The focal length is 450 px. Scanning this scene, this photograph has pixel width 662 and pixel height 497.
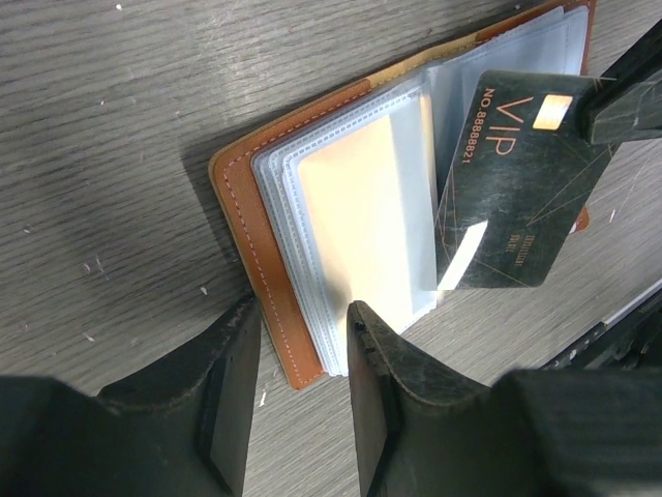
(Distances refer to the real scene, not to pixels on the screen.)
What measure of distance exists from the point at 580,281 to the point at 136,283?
0.27 m

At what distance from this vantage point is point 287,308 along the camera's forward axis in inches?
5.85

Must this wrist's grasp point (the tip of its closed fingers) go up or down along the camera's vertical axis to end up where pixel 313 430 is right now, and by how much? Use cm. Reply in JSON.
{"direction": "down", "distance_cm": 6.2}

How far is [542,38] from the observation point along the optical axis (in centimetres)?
15.7

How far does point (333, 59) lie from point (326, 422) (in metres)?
0.15

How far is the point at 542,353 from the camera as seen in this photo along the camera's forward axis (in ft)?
0.98

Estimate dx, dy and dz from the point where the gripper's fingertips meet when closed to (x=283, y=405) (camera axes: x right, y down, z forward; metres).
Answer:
(-0.009, 0.044, 0.030)

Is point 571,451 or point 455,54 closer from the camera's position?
point 571,451

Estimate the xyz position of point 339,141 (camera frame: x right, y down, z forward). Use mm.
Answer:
(2, -31, 129)

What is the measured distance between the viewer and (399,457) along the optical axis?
2.44 inches

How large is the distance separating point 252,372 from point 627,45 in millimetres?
222

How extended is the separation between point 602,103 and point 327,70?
8.0 cm

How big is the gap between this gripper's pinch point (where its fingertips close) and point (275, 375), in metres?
0.04

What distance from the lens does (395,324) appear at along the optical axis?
17.5cm

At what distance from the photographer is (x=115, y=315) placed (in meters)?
0.12

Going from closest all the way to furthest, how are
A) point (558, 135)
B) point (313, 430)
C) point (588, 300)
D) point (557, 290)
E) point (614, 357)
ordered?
1. point (558, 135)
2. point (313, 430)
3. point (557, 290)
4. point (588, 300)
5. point (614, 357)

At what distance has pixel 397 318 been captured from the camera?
0.17 metres

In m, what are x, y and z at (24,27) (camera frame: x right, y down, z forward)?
(-0.063, -0.046, 0.088)

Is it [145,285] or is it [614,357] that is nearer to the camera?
[145,285]

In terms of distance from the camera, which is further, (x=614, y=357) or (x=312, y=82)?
(x=614, y=357)

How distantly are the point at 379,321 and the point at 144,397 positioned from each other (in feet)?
0.21

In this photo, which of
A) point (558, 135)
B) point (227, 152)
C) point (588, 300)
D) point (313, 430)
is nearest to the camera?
point (227, 152)

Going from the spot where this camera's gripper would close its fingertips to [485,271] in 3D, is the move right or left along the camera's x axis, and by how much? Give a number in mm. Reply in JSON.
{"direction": "right", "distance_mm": 70}

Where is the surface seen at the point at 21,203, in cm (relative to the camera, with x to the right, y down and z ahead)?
(-7.2, -1.1, 10.0)

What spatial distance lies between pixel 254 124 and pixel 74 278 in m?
0.06

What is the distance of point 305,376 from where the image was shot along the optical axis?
168 mm

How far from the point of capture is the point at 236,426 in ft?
0.32
